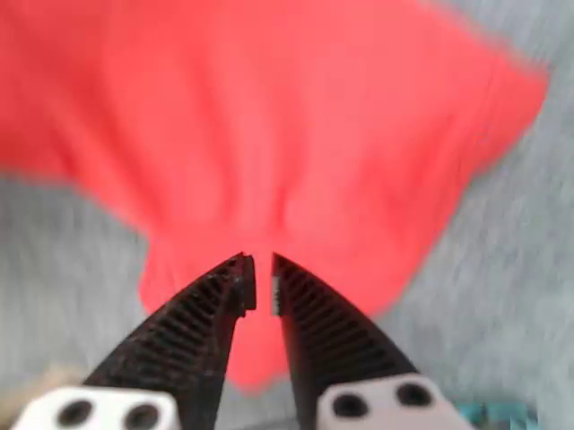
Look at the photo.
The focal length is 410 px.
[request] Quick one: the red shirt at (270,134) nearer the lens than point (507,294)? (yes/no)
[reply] yes
